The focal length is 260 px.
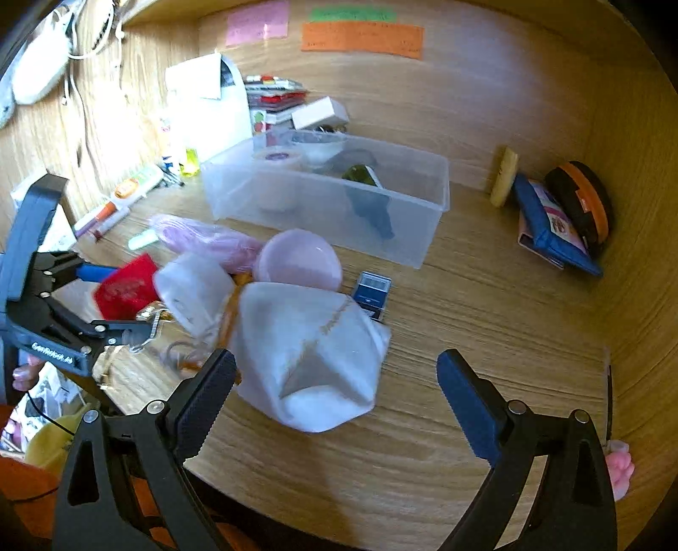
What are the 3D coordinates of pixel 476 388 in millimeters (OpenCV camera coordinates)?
(47, 35, 73)

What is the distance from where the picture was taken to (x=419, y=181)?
314mm

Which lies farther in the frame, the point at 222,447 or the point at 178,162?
the point at 178,162

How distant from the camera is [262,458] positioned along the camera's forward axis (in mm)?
131

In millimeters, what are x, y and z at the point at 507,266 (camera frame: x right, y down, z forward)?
(188, -20, 241)

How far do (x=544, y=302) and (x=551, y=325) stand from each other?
0.030m

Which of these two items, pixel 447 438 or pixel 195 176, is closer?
pixel 447 438

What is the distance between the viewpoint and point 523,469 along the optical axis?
0.039 metres

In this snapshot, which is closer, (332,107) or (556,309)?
(556,309)

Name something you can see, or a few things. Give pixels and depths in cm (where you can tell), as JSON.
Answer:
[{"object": "white papers", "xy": [204, 106], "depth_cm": 36.9}, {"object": "white pouch", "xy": [313, 360]}]

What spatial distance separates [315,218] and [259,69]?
0.432m

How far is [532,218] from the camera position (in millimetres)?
246

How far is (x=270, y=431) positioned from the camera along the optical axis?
5.68 inches

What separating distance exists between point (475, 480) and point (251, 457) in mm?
145

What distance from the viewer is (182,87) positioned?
30.6 cm

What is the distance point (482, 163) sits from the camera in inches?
13.58

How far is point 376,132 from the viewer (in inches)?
15.42

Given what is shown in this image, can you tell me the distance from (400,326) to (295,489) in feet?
0.449
